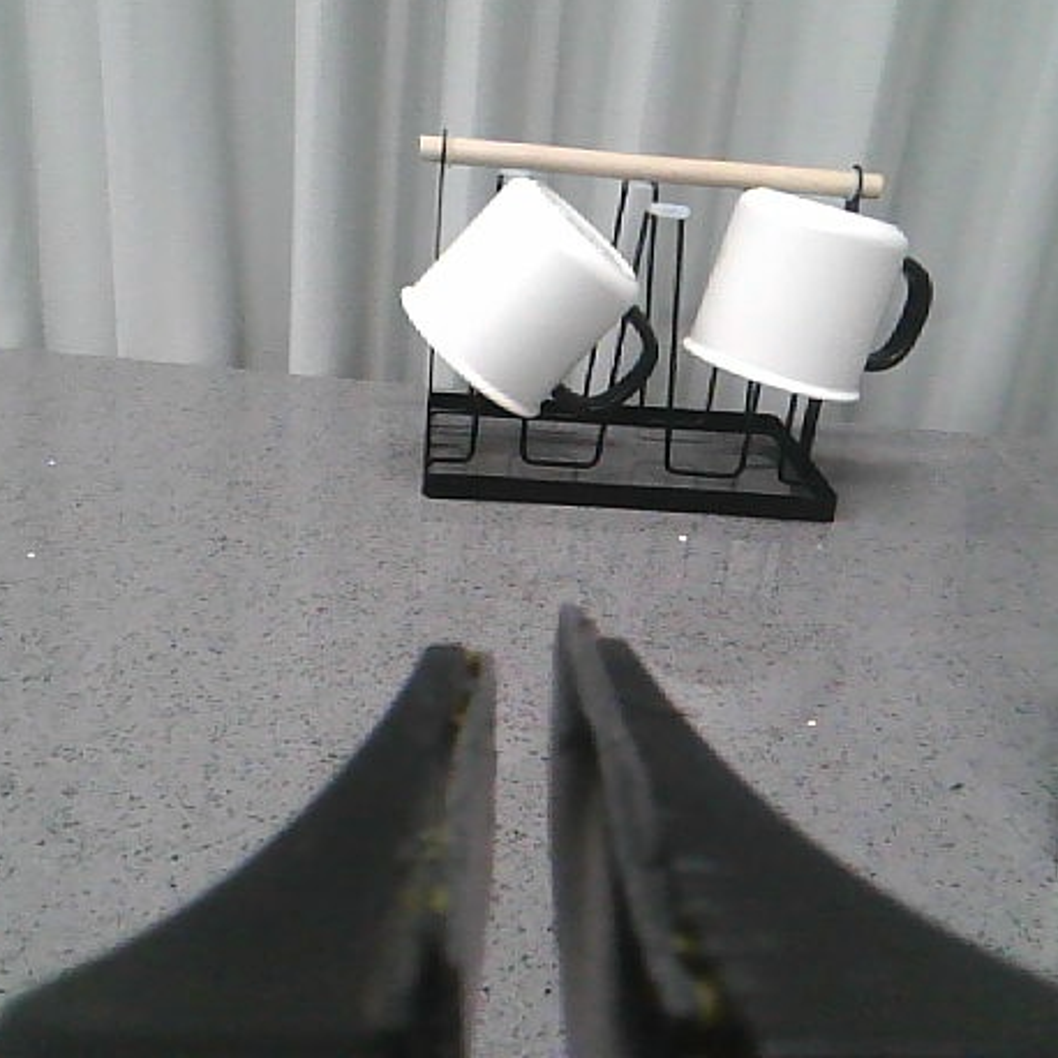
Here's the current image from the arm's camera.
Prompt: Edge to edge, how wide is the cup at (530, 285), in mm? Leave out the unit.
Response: 124

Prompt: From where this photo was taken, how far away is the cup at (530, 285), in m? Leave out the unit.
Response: 0.536

